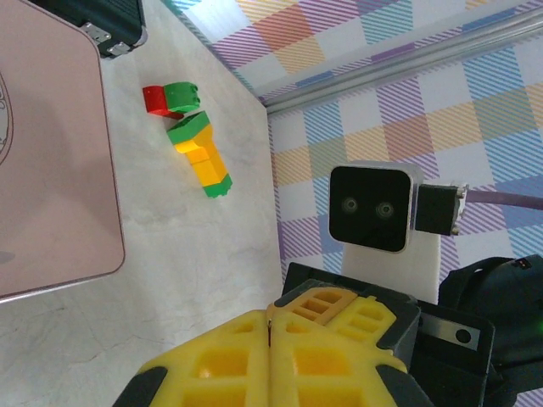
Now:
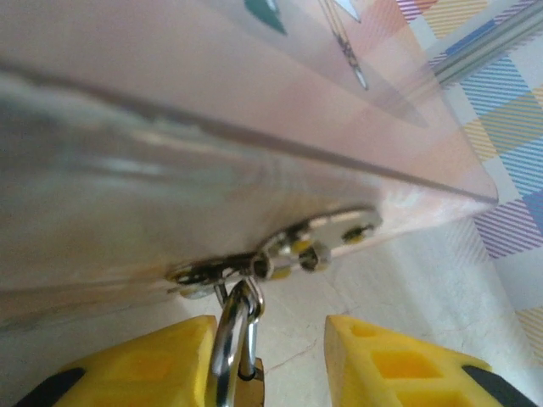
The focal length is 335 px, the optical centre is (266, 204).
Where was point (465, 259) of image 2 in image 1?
[241, 262]
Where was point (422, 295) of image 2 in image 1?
[162, 292]
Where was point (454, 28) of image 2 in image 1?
[301, 69]
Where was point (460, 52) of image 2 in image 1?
[306, 88]
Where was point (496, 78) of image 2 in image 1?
[326, 118]
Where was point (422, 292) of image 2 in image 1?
[162, 290]
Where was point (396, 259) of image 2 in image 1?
[143, 268]
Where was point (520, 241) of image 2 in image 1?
[308, 248]
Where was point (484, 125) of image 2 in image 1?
[309, 152]
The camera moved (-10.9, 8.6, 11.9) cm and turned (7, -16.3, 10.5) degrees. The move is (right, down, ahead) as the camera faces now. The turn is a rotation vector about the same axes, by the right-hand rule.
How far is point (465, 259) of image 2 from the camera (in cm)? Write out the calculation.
Match in image 1: (241, 262)
Lens distortion: small
Corrected for the turn = (241, 262) rotated by (-7, 16.3, -10.5) degrees = (353, 302)
Parallax in x = 353 − 465 = -112 px
Pixels from centre = 353 − 266 = 87 px
Depth = (focal length × move right − pixels from centre × move ahead) / parallax = (335 × (-10.9) − 87 × 11.9) / (-112) = (-3651.5 − 1035.3) / (-112) = -4686.8 / (-112) = 41.8 cm
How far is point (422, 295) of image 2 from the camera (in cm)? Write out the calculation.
Match in image 1: (162, 292)
Lens distortion: small
Corrected for the turn = (162, 292) rotated by (-7, 16.3, -10.5) degrees = (279, 342)
Parallax in x = 279 − 422 = -143 px
Pixels from centre = 279 − 266 = 13 px
Depth = (focal length × move right − pixels from centre × move ahead) / parallax = (335 × (-10.9) − 13 × 11.9) / (-143) = (-3651.5 − 154.7) / (-143) = -3806.2 / (-143) = 26.6 cm
